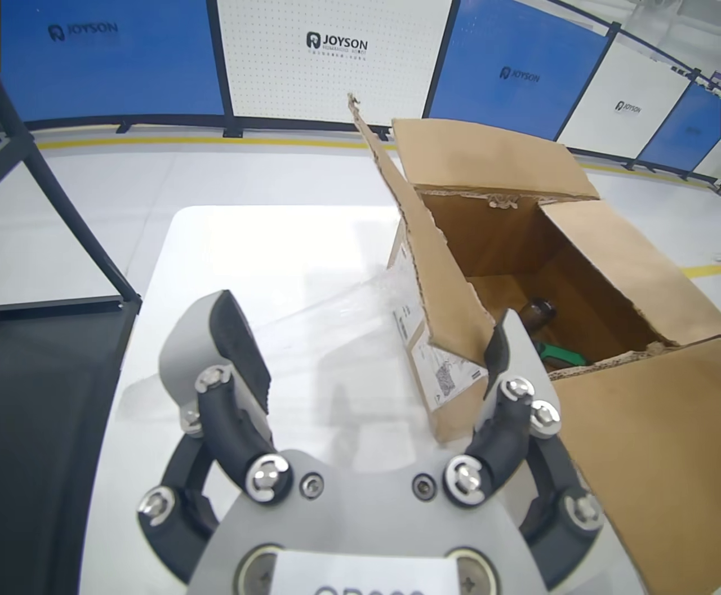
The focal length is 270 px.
the depth at the brown bottle seen at (x=538, y=312) (mm)?
=> 363 mm
In this image, is the spot at pixel (x=252, y=167) over 4000 mm away from the camera? Write 1 for yes and 0 for no.
=> 0
What's the range from the camera to the spot at pixel (x=527, y=30) (mm)?
=> 1739 mm
